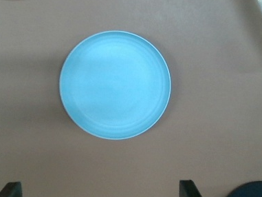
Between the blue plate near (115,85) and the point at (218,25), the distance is 8 in.
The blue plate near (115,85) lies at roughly 19 in from the camera.
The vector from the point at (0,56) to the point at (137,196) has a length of 15 in.
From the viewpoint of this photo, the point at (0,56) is 19 in away.
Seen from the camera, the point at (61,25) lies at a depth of 18 in.
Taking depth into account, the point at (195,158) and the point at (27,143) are 13 in apart.
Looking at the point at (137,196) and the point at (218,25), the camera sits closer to the point at (218,25).
